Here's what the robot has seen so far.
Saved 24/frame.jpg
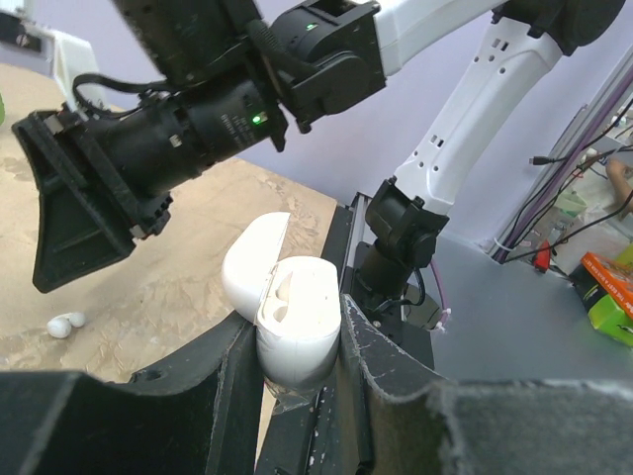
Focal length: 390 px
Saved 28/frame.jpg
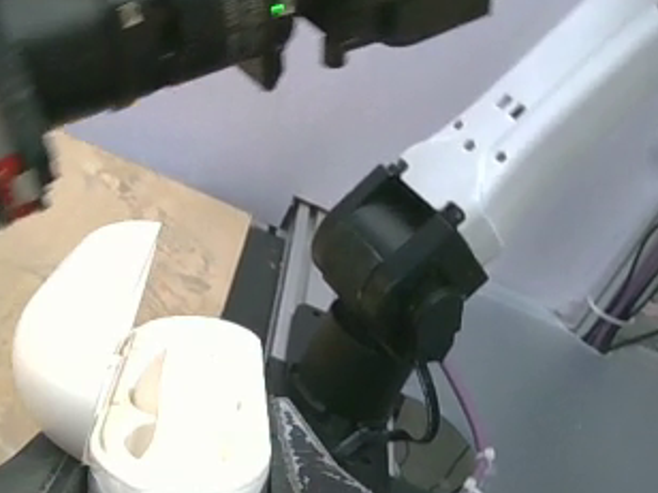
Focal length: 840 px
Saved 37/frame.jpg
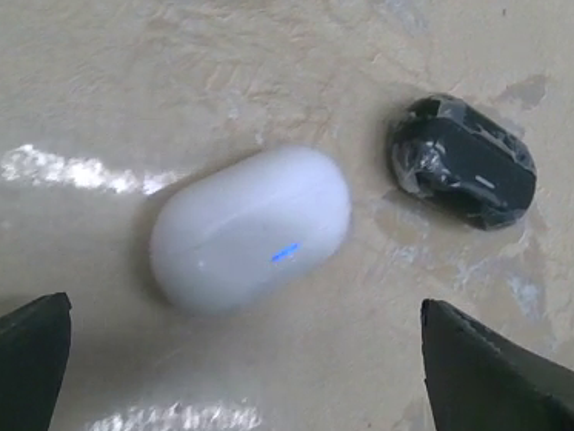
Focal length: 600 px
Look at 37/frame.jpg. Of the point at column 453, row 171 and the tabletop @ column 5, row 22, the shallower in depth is the tabletop @ column 5, row 22.
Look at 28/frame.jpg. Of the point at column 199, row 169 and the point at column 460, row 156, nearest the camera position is the point at column 460, row 156.
